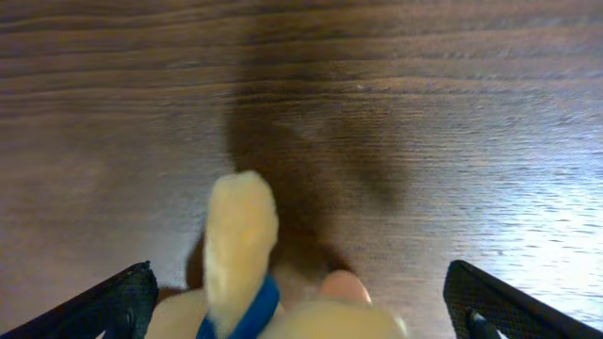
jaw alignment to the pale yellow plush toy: Left 1.9 centimeters; up 1.1 centimeters.
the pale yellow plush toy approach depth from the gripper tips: 1.0 centimeters.
